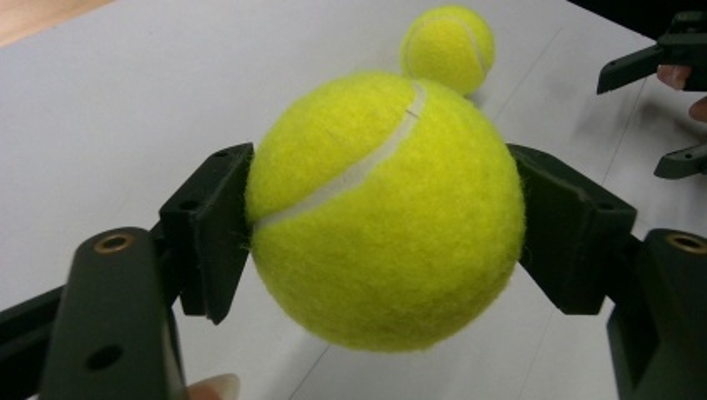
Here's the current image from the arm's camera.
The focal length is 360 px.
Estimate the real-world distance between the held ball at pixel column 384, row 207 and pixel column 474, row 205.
19 millimeters
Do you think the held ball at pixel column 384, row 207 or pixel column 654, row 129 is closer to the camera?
The held ball at pixel column 384, row 207
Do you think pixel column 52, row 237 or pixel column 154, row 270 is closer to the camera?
Pixel column 154, row 270
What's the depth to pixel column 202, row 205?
77 millimeters
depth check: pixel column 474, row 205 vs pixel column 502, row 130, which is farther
Pixel column 502, row 130
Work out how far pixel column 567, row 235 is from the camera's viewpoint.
82 millimeters
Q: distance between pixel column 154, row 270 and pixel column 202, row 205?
16 millimeters
